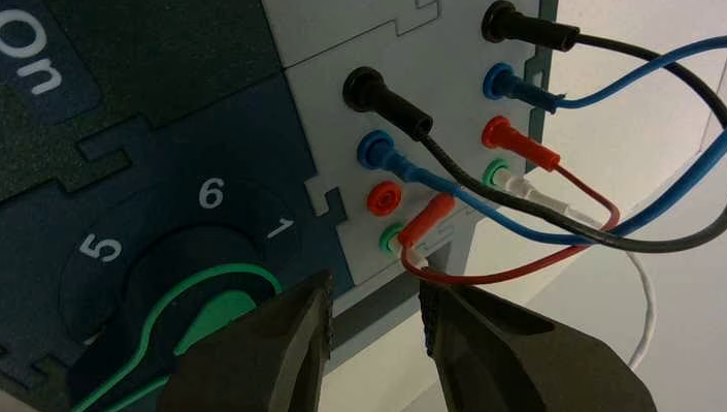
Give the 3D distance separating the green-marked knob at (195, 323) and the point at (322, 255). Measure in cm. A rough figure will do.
6 centimeters
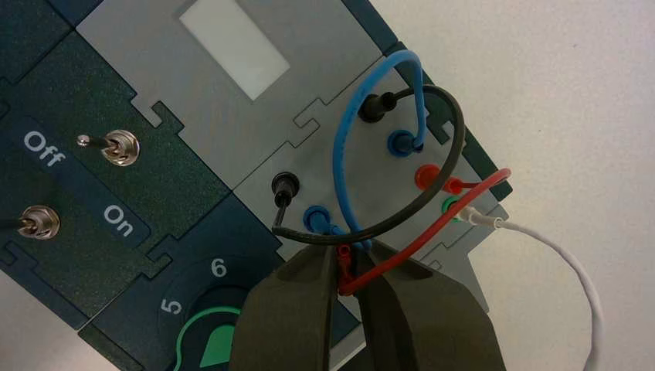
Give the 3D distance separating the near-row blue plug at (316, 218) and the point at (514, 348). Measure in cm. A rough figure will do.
25 centimeters
